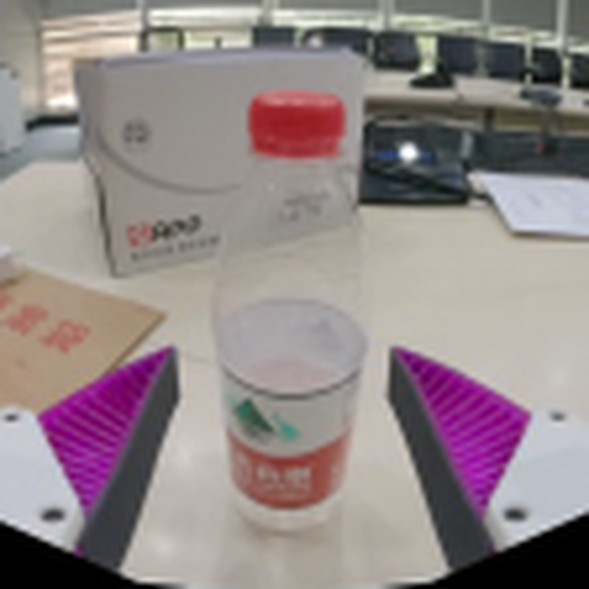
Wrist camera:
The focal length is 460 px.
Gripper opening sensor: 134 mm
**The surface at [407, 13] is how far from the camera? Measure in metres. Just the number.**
4.38

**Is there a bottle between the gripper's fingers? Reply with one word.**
Yes

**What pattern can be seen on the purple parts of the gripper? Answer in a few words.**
Parallel ridges or stripes

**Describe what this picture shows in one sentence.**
A clear plastic bottle with a red cap stands on a pale table between two gripper fingers, with a white box behind it and dark chairs in the background.

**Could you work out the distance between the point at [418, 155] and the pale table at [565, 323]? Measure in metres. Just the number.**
0.40

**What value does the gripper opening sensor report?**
The gripper opening sensor reports 134 mm.

